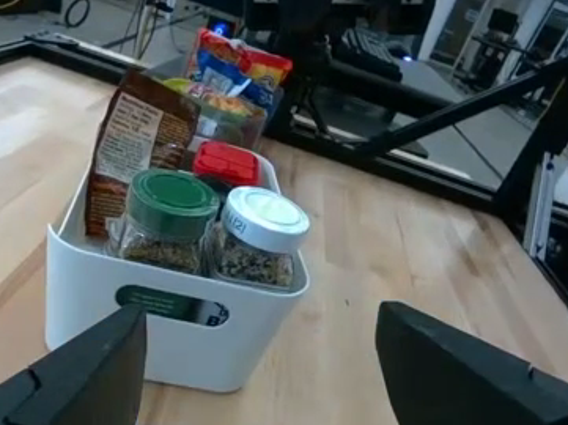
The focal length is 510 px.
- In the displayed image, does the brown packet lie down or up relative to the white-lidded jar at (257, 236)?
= up
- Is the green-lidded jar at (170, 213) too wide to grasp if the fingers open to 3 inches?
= No.
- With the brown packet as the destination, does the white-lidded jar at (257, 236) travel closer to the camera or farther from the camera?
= farther
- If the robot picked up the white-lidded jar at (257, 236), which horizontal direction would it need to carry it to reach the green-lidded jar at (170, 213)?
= left
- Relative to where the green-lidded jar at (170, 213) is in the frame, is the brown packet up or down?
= up
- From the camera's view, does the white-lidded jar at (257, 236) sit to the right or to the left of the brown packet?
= right
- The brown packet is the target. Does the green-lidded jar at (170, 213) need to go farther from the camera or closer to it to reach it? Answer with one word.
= farther
